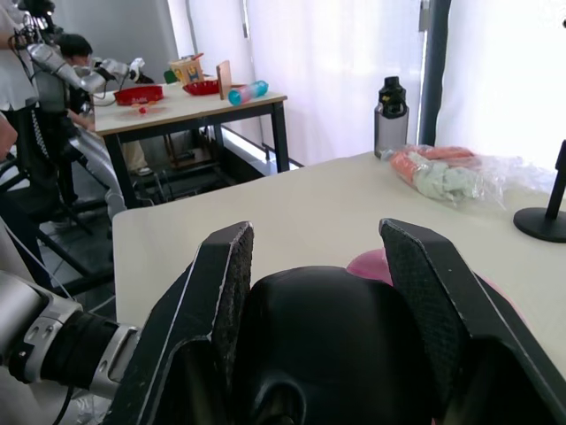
**wondering how long the bottle at (392, 111) is
Answer in centimeters. Round it. Reply in plain English.**
Measured end to end, the bottle at (392, 111) is approximately 19 centimetres.

